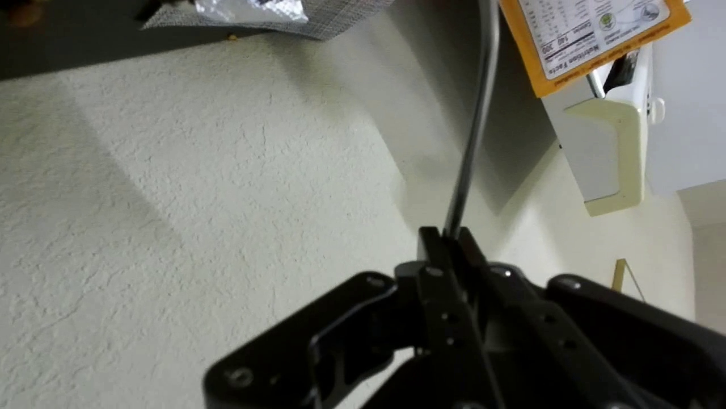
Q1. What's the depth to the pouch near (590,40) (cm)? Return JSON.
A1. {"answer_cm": 37.6}

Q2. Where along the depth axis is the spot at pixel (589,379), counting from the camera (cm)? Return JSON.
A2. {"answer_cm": 7.6}

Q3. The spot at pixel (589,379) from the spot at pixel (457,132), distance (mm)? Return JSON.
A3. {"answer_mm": 665}

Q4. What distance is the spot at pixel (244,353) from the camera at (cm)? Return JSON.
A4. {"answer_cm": 9.1}

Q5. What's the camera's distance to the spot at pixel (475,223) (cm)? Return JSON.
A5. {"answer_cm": 67.6}

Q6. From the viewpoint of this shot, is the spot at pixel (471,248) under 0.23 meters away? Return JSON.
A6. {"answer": true}

